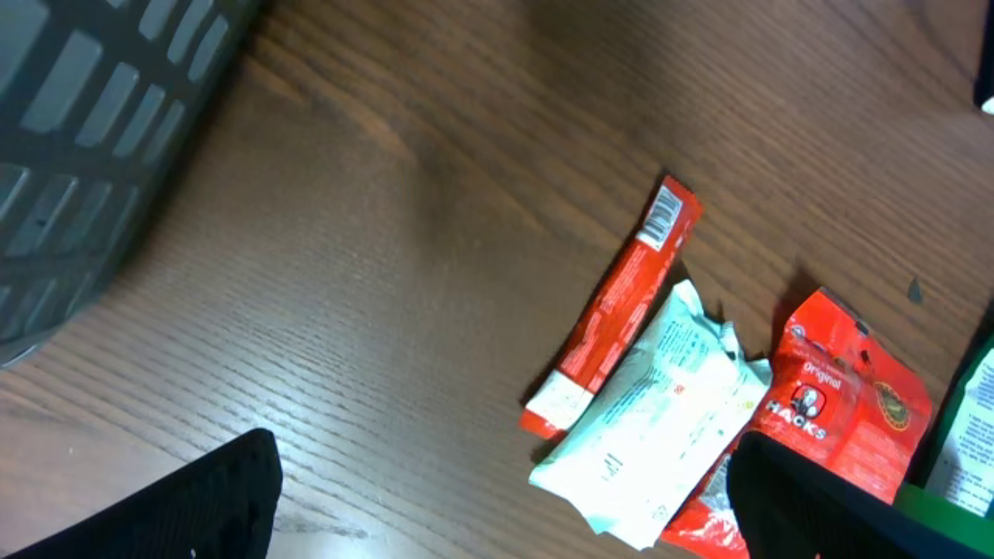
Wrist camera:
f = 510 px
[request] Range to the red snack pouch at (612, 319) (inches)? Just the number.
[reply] 10.6
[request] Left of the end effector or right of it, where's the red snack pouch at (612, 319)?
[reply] right
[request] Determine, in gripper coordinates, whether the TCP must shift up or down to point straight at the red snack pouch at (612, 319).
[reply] down
